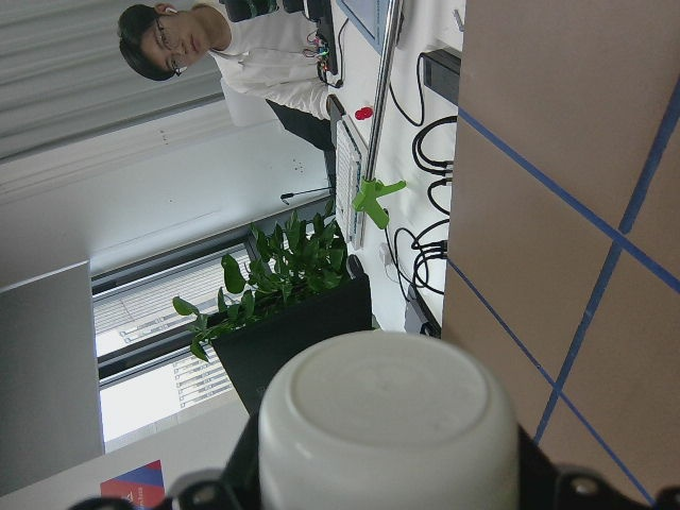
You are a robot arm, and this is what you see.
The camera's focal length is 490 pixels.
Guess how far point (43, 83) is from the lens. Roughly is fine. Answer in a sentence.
From the lens, point (43, 83) is about 117 in away.
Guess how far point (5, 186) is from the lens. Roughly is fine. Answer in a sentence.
From the lens, point (5, 186) is about 126 in away.
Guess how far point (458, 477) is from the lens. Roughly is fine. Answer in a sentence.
From the lens, point (458, 477) is about 4 in away.
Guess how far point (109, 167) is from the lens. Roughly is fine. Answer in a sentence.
From the lens, point (109, 167) is about 133 in away.
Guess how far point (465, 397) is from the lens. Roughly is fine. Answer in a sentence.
From the lens, point (465, 397) is about 4 in away.
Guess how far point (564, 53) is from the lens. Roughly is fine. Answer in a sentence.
From the lens, point (564, 53) is about 15 in away.
